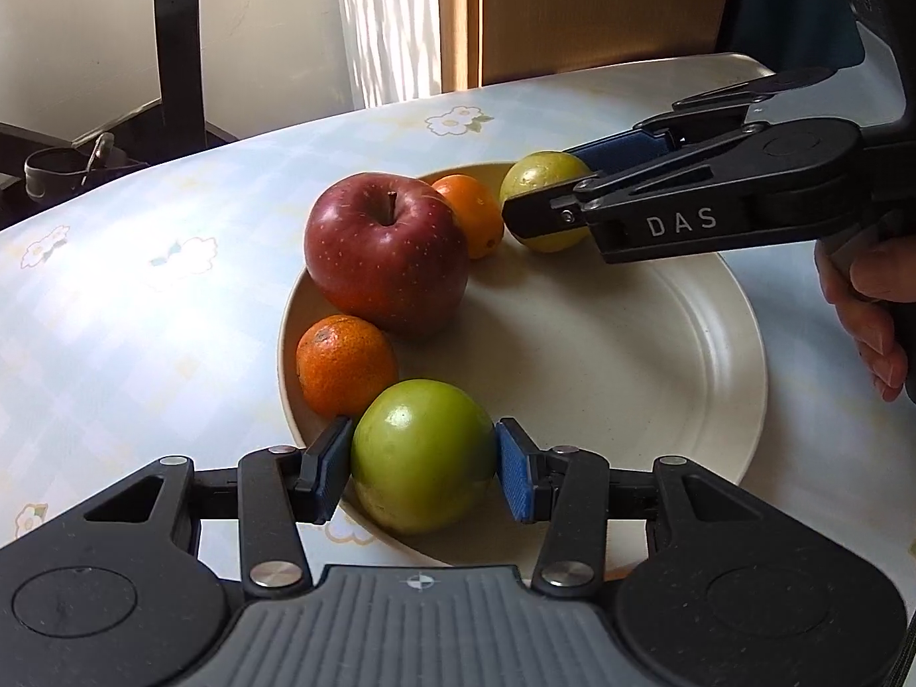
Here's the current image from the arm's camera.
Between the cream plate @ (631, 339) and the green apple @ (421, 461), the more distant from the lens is the cream plate.
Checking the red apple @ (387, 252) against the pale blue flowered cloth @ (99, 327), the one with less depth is the red apple.
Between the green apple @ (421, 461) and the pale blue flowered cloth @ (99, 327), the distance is 20.3 centimetres.
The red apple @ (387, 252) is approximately 6.2 centimetres in width.
